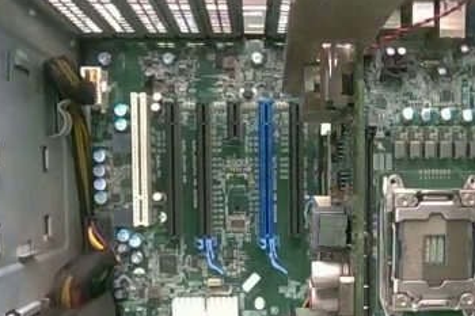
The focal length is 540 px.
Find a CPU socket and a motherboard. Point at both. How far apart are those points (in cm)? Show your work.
CPU socket: at (433, 242), depth ~ 36.8 cm
Motherboard: at (220, 190), depth ~ 36.0 cm
Difference across the image ~ 15.0 cm
Depth difference = 36.8 - 36.0 = 0.8 cm
Total distance = sqrt(difference across the image**2 + depth difference**2) = sqrt(15.0**2 + 0.8**2) = 15.0 cm
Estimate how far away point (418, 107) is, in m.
0.365
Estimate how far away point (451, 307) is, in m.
0.371
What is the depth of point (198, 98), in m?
0.356
